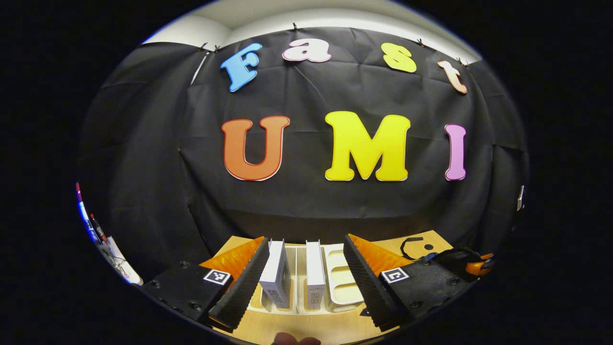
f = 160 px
(1) Is the bookshelf at [342, 287] in front of the spot at [403, 203], as seen from the camera? (yes/no)
Solution: yes
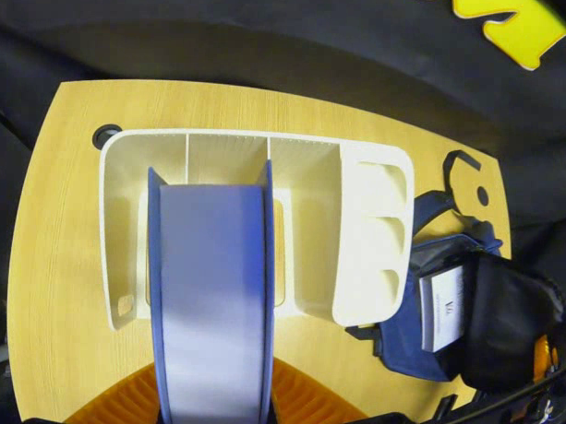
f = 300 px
(2) Is the spot at [253, 256] in front of the white bookshelf at [361, 232], as seen from the camera? (yes/no)
Solution: yes
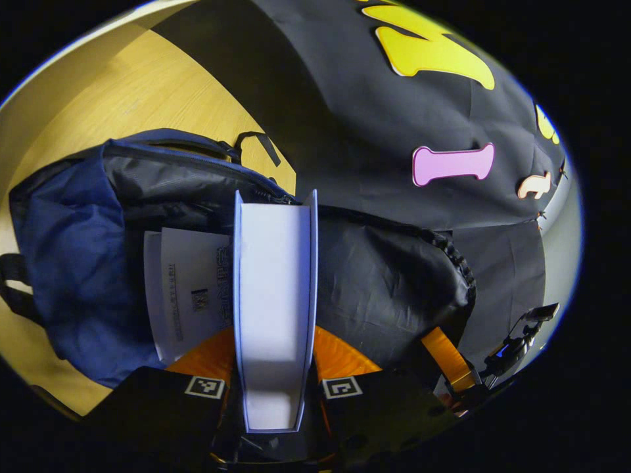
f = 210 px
(3) Is the book at [275, 276] in front of the spot at [322, 157], as seen from the camera? (yes/no)
Solution: yes
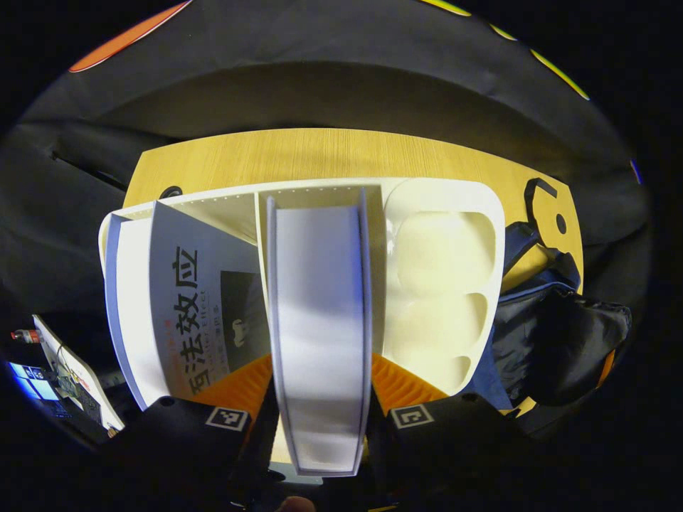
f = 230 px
(4) Is the wooden table at [318, 153] in front of the white book at [318, 320], as seen from the camera? (yes/no)
Solution: no
